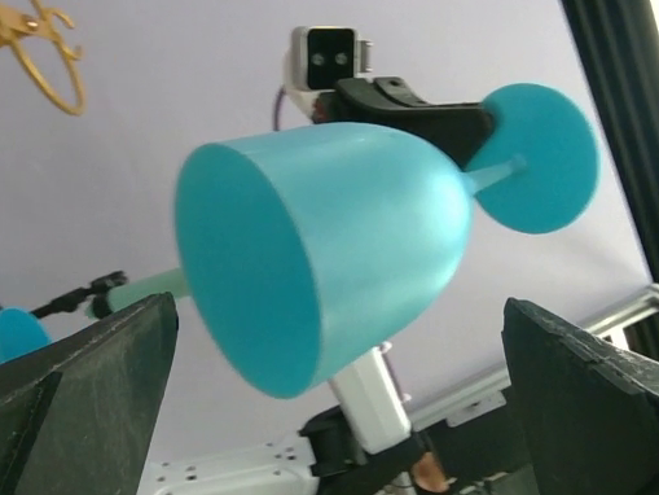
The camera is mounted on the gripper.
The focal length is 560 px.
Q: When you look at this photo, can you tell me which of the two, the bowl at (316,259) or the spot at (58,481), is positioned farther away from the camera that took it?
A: the bowl at (316,259)
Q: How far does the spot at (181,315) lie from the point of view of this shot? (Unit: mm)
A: 844 millimeters
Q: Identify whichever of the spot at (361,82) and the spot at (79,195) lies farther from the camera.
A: the spot at (79,195)
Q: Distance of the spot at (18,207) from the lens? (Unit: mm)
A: 781 millimeters
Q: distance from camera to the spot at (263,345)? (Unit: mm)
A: 164 millimeters
